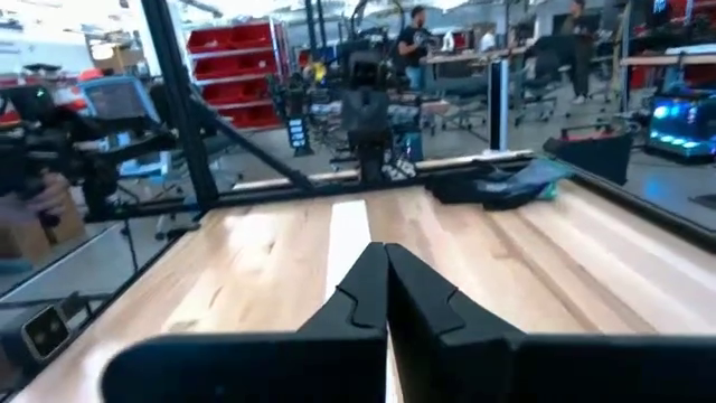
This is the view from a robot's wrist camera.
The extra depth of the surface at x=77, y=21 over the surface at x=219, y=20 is 0.7 meters.
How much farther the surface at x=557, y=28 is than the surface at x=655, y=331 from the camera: 3.4 meters.
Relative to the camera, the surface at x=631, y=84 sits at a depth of 3.4 meters.
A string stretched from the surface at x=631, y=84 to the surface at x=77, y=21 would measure 5.1 meters.
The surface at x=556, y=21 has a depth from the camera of 3.6 meters.
